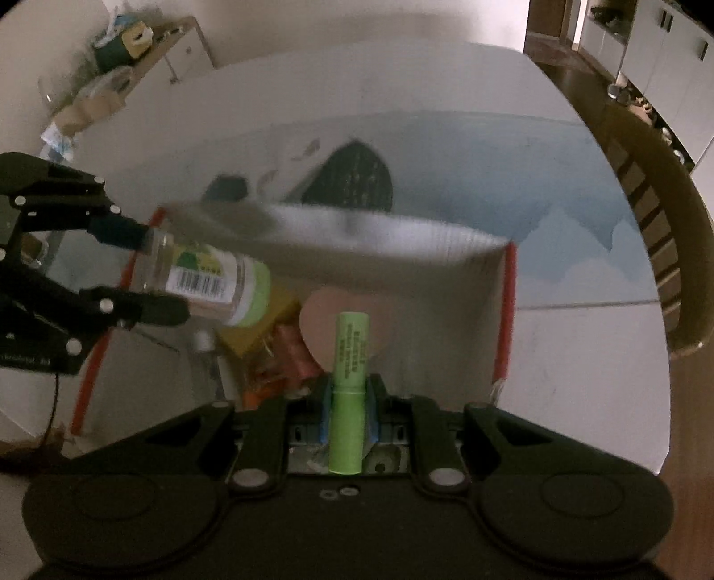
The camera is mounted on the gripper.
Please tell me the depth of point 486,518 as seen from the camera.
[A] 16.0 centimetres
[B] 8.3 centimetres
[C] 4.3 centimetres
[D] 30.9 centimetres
[C] 4.3 centimetres
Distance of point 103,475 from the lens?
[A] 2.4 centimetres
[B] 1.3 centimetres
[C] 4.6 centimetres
[C] 4.6 centimetres
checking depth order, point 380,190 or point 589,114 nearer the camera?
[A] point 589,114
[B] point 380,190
[B] point 380,190
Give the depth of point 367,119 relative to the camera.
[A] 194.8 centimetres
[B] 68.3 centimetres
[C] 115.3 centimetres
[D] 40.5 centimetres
[D] 40.5 centimetres
